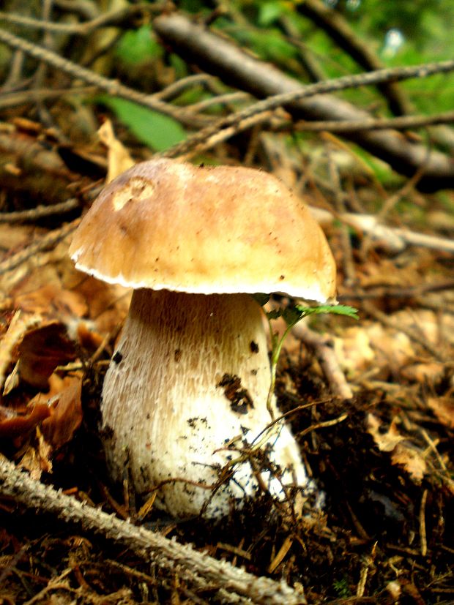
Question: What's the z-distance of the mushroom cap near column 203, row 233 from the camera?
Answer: 18.1 centimeters.

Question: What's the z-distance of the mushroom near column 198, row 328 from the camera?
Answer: 21.0 centimeters.

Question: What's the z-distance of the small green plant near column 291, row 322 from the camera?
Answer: 21.3 centimeters.

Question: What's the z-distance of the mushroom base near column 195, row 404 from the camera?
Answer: 20.7 centimeters.

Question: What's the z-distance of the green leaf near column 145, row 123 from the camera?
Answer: 35.3 centimeters.

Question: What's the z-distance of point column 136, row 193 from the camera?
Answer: 19.4 centimeters.

